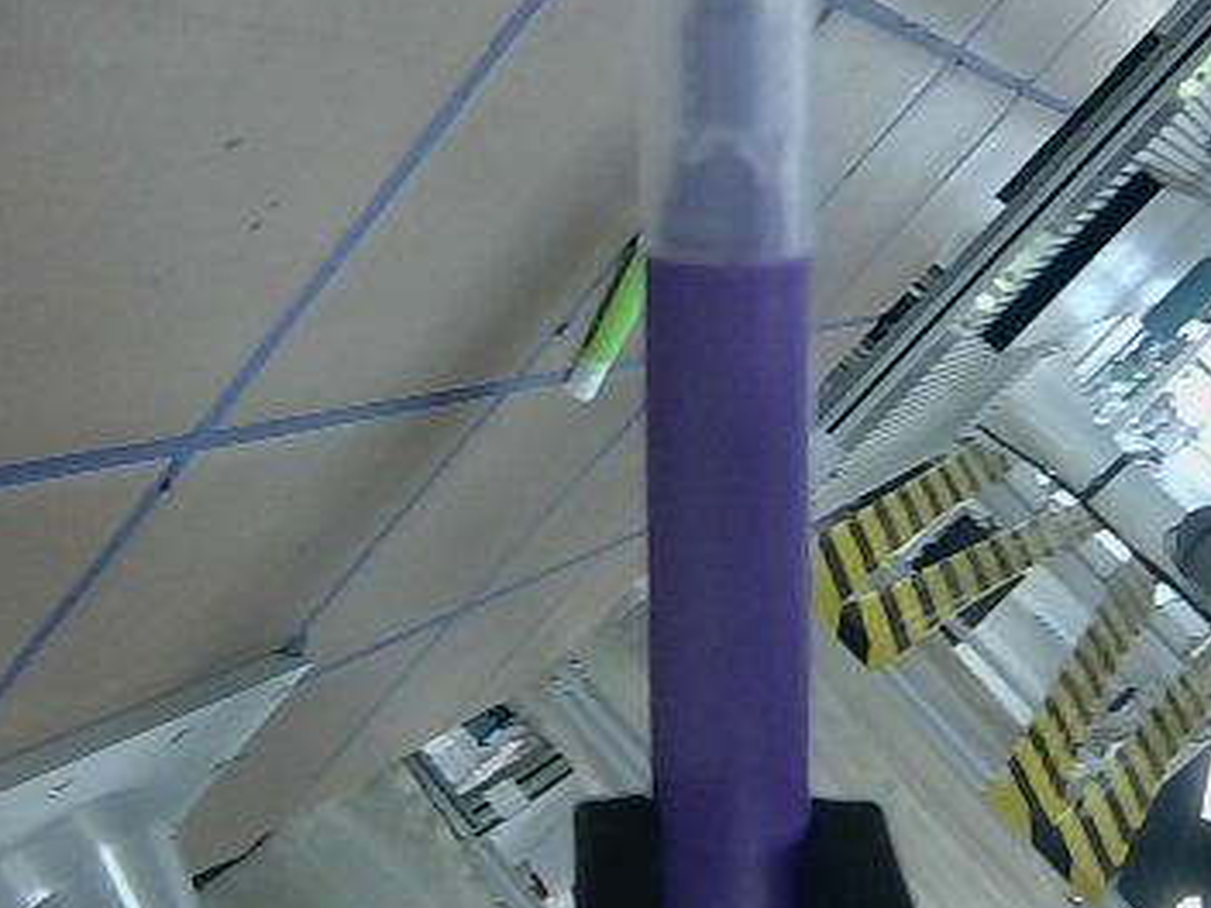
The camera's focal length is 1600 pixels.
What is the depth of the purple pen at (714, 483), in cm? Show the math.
True size: about 1.4 cm
Edges: (648, 483), (806, 483)
Apparent size = 806 - 648 = 158 px
Depth = focal length * true size / apparent size = 1600 * 1.4 / 158 = 14.2 cm
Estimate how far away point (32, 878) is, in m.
0.707
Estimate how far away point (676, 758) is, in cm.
14.1
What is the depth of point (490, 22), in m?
0.489
